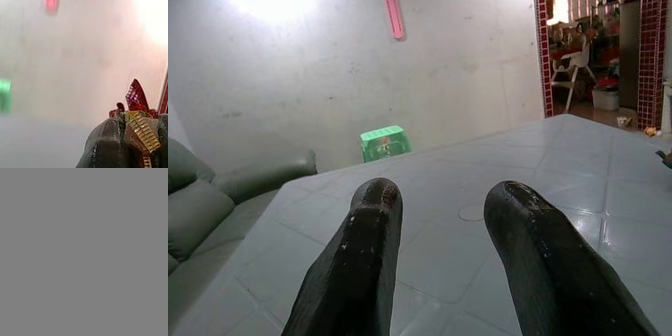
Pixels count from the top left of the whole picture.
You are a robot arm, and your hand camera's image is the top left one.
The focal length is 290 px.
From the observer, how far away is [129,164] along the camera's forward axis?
6.7 cm

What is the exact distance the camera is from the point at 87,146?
76 millimetres

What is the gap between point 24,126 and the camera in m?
0.845

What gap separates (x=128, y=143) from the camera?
0.077 metres

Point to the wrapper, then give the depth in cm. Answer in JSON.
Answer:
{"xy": [145, 148], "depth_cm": 7.4}
